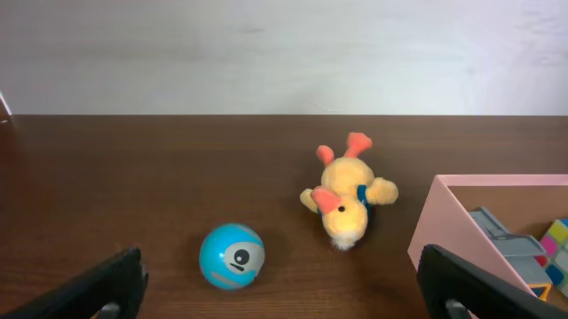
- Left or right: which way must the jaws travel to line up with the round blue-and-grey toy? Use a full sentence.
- With the gripper as reference, the round blue-and-grey toy sits to the left.
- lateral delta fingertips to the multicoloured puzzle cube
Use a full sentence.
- In the left-right direction, the multicoloured puzzle cube is displaced from the claw by 26.4 cm right.
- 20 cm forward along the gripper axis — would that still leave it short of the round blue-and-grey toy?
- no
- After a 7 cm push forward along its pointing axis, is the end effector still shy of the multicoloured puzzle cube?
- yes
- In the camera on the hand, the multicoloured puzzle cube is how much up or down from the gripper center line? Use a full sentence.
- In the tool frame, the up-or-down offset from the tool line to the multicoloured puzzle cube is 14.1 cm down.
